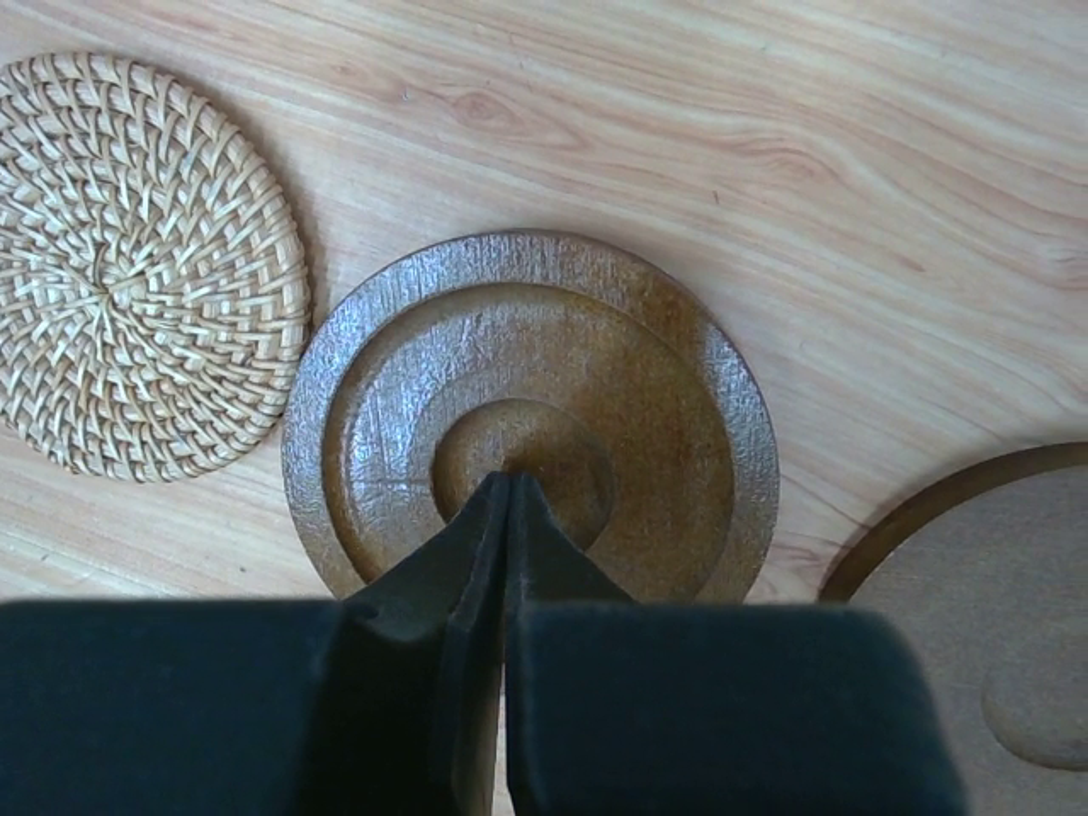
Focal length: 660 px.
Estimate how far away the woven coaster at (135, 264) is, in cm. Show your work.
Real size ≈ 9.3 cm
Edges: (155, 70), (155, 481)
Apparent size = 481 − 70 = 411 px
Distance from the camera = focal length × real size ÷ apparent size = 660 × 9.3 ÷ 411 = 14.9 cm
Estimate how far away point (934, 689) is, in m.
0.147
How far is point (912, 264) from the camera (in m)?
0.130
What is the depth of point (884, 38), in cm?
12.0
